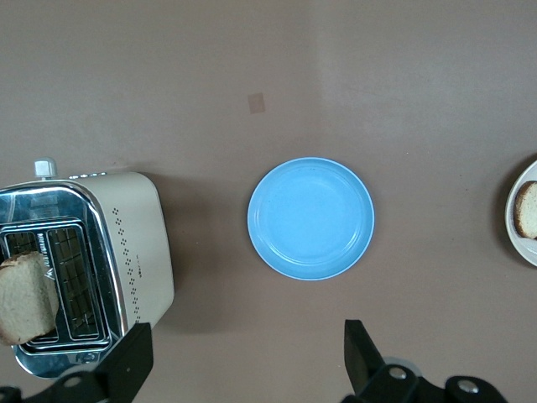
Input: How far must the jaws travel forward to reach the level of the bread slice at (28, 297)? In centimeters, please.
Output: 20.9 cm
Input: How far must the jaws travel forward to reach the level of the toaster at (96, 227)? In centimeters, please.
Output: 20.7 cm
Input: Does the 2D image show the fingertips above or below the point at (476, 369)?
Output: Above
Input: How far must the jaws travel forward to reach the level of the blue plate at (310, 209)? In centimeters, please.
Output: 36.5 cm
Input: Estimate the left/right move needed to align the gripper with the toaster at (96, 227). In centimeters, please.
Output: Left by 19.0 cm
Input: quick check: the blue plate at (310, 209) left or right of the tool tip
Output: Right
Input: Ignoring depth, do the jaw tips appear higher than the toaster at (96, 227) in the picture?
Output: No
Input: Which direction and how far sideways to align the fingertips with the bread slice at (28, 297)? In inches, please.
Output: Left by 10.8 in
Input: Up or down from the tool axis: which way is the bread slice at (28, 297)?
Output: Down
